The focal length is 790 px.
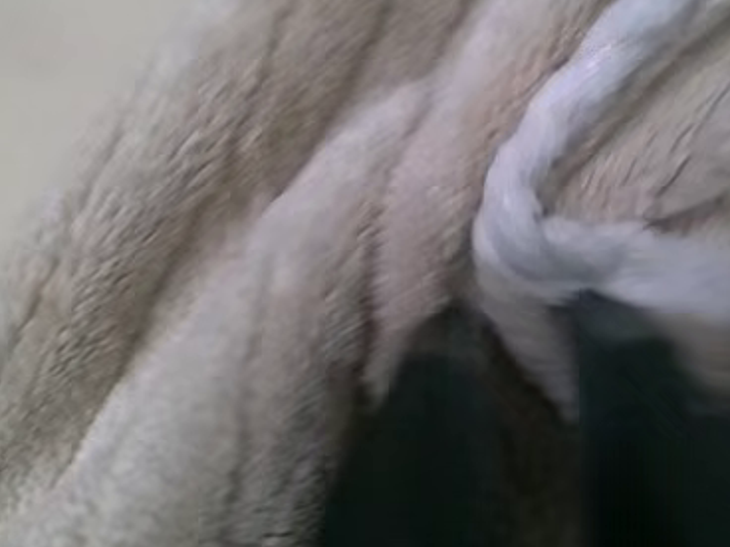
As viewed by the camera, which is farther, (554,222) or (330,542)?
(554,222)

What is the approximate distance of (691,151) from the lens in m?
0.092

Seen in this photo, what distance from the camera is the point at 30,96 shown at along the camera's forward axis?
0.347ft

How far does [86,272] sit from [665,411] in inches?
2.60

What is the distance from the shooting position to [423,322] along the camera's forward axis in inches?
3.44

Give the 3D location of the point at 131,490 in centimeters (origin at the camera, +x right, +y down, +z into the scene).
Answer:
(-2.4, 2.3, 8.4)

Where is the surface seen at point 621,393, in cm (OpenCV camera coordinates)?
(2.3, 1.1, 7.0)

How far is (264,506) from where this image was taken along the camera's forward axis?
0.079 m

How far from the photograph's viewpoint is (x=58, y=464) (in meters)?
0.089

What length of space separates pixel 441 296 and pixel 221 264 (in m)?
0.027

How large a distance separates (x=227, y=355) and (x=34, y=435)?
23mm

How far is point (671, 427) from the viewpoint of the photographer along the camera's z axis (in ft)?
0.216

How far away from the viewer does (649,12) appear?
0.092 meters

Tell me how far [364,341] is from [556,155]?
0.105 ft

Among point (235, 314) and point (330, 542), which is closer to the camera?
point (330, 542)

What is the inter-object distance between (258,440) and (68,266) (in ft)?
0.105

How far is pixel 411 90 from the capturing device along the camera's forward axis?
0.331 ft

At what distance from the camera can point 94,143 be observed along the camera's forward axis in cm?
9.9

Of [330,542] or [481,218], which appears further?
[481,218]

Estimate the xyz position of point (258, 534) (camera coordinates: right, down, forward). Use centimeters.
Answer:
(-1.0, 2.5, 7.7)

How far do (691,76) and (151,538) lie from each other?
3.16 inches
